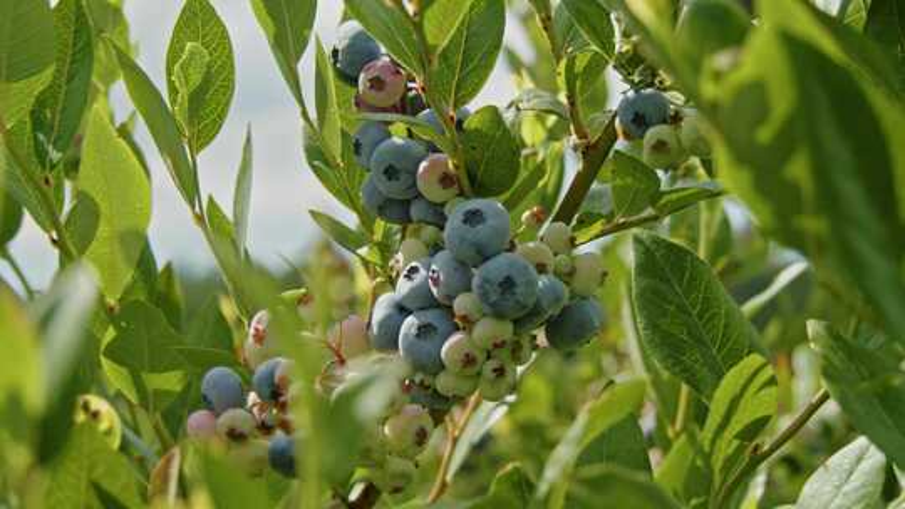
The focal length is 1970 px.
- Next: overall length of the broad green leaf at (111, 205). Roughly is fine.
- 4 centimeters
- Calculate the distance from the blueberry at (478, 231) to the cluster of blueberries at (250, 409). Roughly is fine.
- 7 centimeters
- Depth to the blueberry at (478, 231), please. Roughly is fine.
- 41 centimeters
